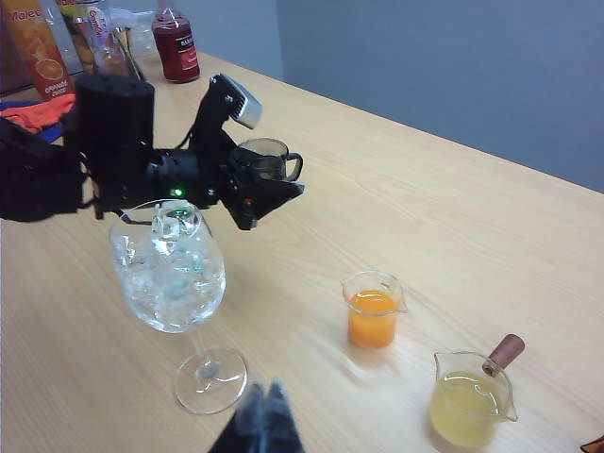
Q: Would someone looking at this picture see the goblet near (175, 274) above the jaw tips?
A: Yes.
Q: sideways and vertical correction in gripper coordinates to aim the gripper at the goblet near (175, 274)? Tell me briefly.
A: Go 0.090m to the left and 0.109m down.
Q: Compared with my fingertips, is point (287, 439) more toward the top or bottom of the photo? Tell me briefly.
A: Point (287, 439) is nearer the bottom of the photo than the fingertips.
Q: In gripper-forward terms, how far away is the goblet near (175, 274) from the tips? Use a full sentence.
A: Along the gripper's pointing direction, the goblet near (175, 274) lies ahead of the fingertips by 0.180m.
